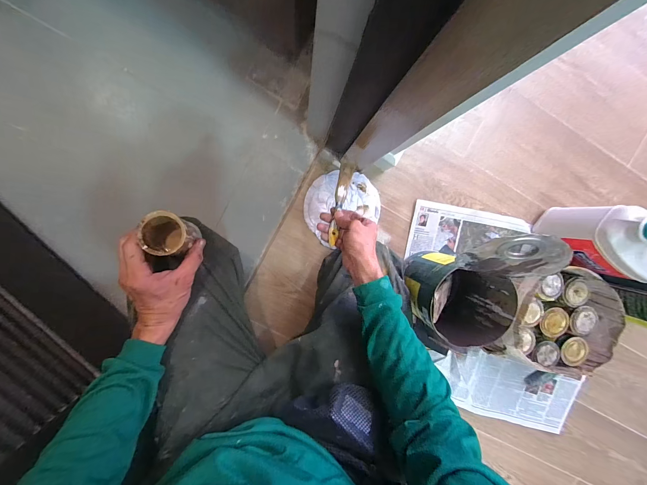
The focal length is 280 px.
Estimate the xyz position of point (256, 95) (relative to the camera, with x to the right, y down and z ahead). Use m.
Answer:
(-0.161, -0.353, 0.666)

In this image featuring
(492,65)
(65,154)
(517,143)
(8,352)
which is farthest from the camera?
(517,143)

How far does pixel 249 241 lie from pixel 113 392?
415mm

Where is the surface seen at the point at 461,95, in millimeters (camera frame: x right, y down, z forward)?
(120, -128, 241)

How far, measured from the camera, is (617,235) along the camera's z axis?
55.0cm

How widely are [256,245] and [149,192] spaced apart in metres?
0.288

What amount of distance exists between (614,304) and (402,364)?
666mm

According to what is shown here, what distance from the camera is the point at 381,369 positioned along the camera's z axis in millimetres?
400

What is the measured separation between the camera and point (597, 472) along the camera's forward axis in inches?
33.38

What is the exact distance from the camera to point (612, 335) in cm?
69.1

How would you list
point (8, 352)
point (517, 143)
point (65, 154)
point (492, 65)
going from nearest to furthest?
1. point (492, 65)
2. point (8, 352)
3. point (65, 154)
4. point (517, 143)

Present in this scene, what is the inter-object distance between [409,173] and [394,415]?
524 millimetres

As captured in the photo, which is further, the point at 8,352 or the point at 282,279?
the point at 282,279

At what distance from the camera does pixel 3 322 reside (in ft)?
1.506

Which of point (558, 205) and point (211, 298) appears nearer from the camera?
point (211, 298)

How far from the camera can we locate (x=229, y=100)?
666 mm

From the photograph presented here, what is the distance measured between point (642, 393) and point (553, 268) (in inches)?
33.23

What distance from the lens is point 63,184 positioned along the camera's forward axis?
2.106 feet

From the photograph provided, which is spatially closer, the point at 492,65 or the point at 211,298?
the point at 492,65

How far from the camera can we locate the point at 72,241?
0.648m

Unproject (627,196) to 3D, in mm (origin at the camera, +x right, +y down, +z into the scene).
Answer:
(824, -126, 754)

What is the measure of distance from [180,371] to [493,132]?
2.749 feet

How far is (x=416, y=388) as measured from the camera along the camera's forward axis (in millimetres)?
365
